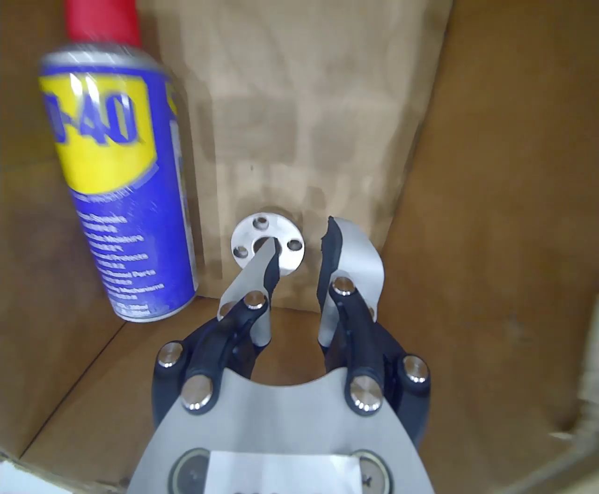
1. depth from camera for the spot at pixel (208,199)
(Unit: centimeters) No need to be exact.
18
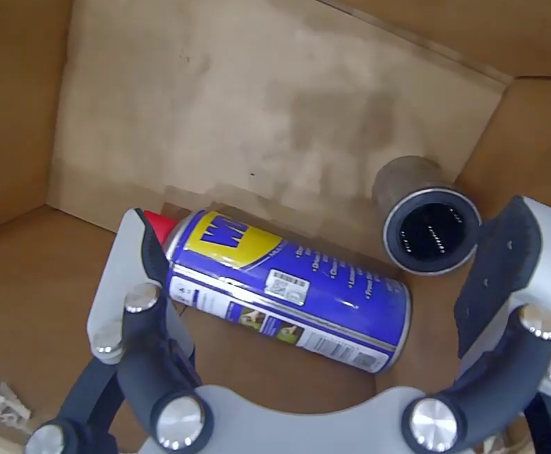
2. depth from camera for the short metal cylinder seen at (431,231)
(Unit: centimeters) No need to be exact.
18
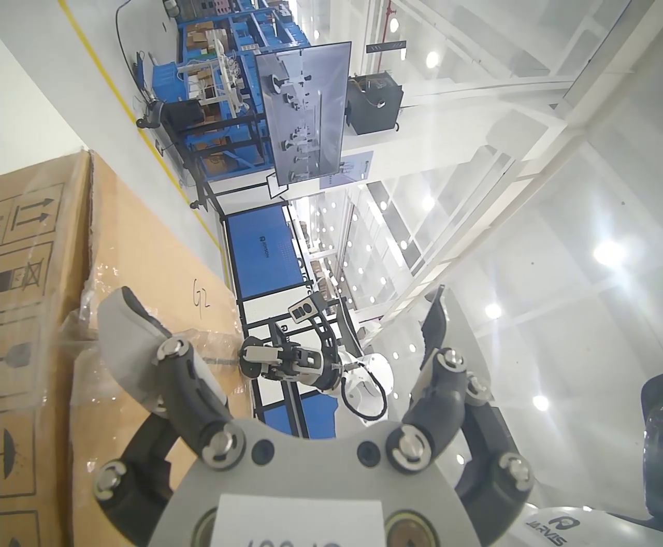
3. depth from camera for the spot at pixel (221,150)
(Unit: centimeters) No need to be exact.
268
